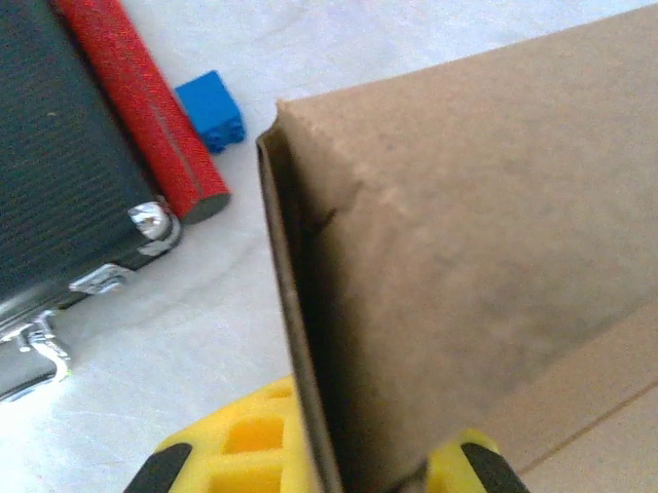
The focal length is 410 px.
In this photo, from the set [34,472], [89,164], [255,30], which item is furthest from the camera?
[255,30]

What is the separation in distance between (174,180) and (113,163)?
37 millimetres

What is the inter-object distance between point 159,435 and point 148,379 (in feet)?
0.119

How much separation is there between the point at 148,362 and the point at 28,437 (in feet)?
0.276

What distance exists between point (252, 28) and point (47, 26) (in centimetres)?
14.1

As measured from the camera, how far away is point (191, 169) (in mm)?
252

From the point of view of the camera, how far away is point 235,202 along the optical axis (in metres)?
0.289

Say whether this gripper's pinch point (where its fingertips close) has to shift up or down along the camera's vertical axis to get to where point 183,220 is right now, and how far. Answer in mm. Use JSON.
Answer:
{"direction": "up", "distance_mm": 53}

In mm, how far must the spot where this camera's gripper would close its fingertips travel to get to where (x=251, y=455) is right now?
35

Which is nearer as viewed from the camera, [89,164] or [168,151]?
[89,164]

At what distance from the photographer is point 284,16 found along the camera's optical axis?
1.056 feet

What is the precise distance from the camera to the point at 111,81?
0.260 meters

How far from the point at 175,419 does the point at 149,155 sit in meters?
0.170

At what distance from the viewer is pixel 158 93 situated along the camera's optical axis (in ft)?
0.861

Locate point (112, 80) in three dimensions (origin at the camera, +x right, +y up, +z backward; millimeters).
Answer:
(-137, 109, -260)

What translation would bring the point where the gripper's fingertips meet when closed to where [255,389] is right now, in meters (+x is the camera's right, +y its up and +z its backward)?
(-0.045, -0.058, -0.172)

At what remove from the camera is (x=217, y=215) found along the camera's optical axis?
0.287 meters

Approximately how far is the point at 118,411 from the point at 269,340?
106 mm

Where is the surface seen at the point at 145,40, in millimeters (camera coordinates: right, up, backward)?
(-138, 161, -311)

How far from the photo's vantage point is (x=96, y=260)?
0.714 feet

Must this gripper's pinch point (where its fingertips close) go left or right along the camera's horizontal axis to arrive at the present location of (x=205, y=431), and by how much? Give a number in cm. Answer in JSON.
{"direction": "left", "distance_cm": 2.0}

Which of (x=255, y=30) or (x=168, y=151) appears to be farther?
(x=255, y=30)

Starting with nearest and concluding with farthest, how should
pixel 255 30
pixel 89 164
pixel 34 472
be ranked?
pixel 89 164
pixel 34 472
pixel 255 30

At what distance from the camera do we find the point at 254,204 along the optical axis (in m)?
0.290

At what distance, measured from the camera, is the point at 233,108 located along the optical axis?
26.9cm

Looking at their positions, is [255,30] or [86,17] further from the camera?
[255,30]

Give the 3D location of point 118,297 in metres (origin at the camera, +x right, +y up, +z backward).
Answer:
(-0.138, -0.034, -0.272)
